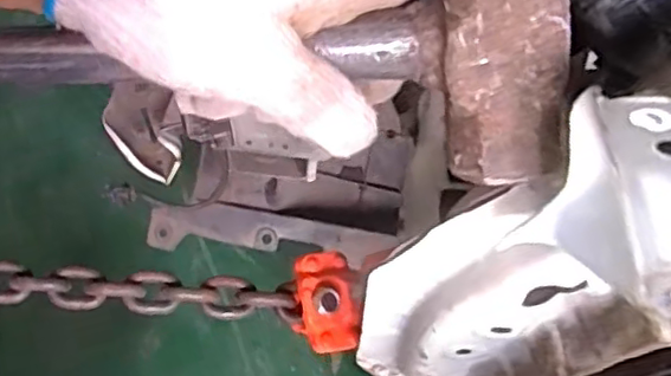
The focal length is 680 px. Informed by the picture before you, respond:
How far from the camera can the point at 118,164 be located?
103.3 cm

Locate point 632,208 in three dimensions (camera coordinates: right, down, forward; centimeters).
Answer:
(8.5, 0.4, 23.5)

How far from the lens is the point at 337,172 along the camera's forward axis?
936 mm

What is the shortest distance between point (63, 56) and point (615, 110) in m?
0.201

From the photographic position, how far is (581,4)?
0.316 metres

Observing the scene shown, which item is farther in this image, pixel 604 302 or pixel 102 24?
pixel 604 302

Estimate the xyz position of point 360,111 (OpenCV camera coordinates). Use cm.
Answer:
(0.8, -2.9, 26.2)

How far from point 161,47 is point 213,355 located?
0.716 metres

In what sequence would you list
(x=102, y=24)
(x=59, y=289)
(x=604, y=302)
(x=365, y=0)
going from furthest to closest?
(x=59, y=289) → (x=604, y=302) → (x=365, y=0) → (x=102, y=24)

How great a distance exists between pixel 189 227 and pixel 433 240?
1.899 ft

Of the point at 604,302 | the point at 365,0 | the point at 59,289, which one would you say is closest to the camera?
the point at 365,0

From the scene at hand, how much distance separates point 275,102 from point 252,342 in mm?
703

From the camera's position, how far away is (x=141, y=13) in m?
0.214

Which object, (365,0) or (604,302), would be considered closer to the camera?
(365,0)

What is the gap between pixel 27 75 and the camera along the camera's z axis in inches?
10.84

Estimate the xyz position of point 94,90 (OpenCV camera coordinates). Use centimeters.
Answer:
(-38.0, -15.1, 102.2)

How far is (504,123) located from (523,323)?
123mm

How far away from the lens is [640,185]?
9.04 inches

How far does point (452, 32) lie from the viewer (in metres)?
0.241

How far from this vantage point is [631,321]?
1.024 feet

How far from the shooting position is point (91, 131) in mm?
1026

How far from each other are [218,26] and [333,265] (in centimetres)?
26.9
